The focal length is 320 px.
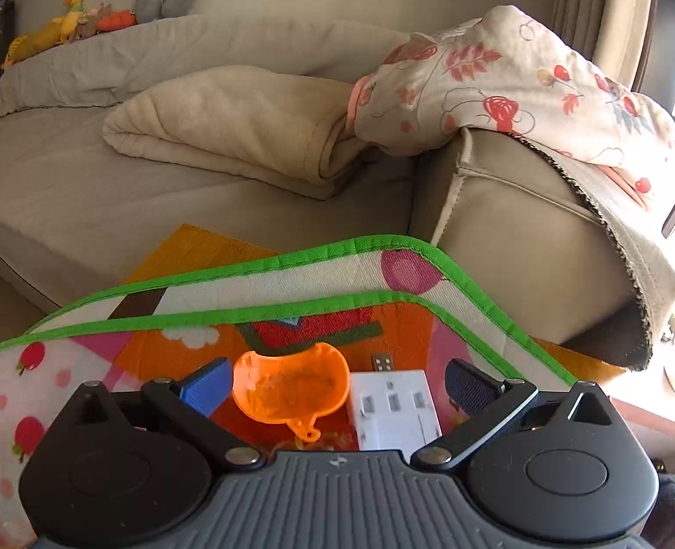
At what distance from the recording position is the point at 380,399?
0.169 meters

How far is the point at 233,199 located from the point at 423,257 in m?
0.303

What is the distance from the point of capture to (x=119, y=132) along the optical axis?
18.04 inches

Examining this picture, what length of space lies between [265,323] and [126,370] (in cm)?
9.8

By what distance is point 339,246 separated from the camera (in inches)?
9.80

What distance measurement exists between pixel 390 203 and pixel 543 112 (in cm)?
30.6

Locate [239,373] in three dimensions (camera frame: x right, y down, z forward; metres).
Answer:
(-0.049, 0.049, 0.153)

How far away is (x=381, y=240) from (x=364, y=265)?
0.023 meters

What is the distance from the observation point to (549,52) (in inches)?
8.18

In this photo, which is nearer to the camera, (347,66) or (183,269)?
(183,269)

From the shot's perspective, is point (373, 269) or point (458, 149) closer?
point (458, 149)

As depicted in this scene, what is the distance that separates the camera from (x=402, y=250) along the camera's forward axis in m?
0.236

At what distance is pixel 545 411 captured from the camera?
70mm

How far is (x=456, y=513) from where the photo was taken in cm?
4.0

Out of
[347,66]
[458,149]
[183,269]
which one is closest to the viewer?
[458,149]

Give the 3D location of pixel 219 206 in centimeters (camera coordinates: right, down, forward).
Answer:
(-15.9, -9.2, 41.5)

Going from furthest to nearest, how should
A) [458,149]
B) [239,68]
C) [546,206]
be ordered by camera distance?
[239,68], [458,149], [546,206]

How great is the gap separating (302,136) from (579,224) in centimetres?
32.7

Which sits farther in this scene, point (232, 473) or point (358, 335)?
point (358, 335)

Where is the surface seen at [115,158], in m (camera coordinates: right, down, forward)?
(-0.422, -0.222, 0.485)

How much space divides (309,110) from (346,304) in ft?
1.043

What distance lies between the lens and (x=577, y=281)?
20.1cm

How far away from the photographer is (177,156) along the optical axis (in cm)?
45.9
